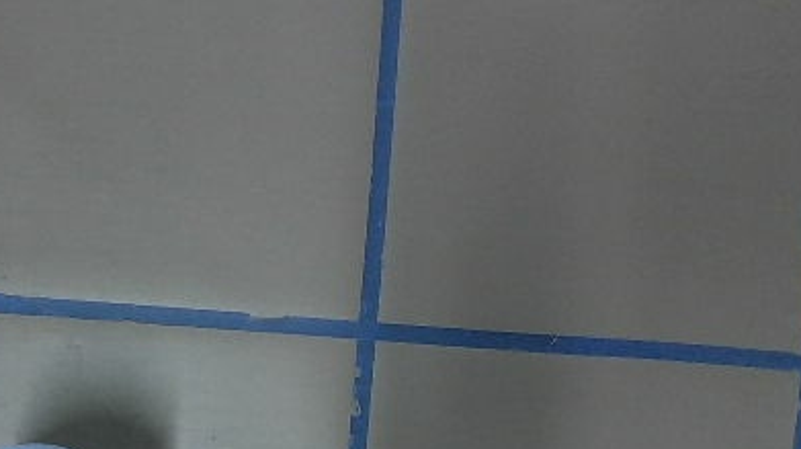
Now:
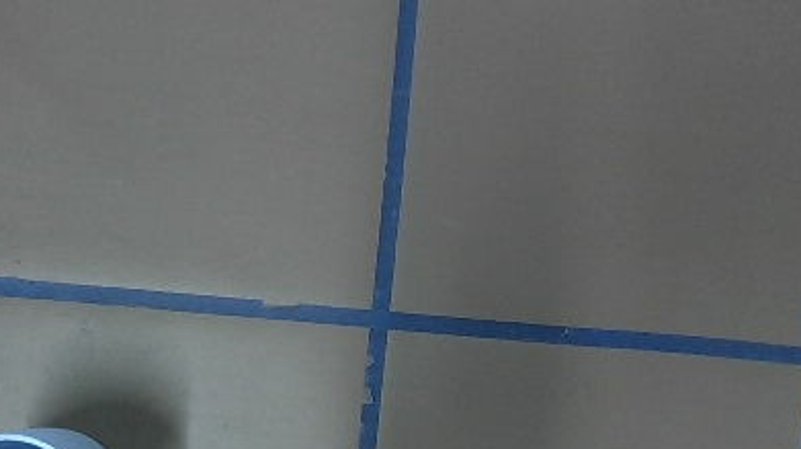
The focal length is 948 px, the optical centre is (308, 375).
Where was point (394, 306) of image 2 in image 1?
[381, 317]
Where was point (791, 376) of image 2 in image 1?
[782, 382]
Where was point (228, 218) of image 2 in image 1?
[214, 231]
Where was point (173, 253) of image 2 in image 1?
[159, 267]
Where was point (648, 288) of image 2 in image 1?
[636, 295]
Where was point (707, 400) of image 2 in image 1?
[698, 407]
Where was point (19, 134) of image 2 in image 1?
[4, 150]
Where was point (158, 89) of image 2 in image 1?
[142, 103]
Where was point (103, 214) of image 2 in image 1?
[89, 229]
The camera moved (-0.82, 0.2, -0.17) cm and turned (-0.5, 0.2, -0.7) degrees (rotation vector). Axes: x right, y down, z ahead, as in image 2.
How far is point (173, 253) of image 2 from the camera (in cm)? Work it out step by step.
Match in image 1: (159, 267)
Lens distortion: small
With the camera's turn undone = (159, 267) rotated by (0.5, -0.2, 0.7) degrees = (157, 257)
Shift in x = 157 - 173 = -16 px
Pixels from centre = 157 - 308 = -151 px
Depth = (focal length * move right - pixels from centre * move ahead) / shift = (948 * (-0.82) - (-151) * (-0.17)) / (-16) = (-777.36 - 25.67) / (-16) = -803.03 / (-16) = 50.2 cm
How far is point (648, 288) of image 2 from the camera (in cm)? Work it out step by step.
Match in image 1: (636, 295)
Lens distortion: small
With the camera's turn undone = (636, 295) rotated by (0.5, -0.2, 0.7) degrees = (634, 291)
Shift in x = 634 - 648 = -14 px
Pixels from centre = 634 - 308 = 326 px
Depth = (focal length * move right - pixels from centre * move ahead) / shift = (948 * (-0.82) - 326 * (-0.17)) / (-14) = (-777.36 - (-55.42)) / (-14) = -721.94 / (-14) = 51.6 cm
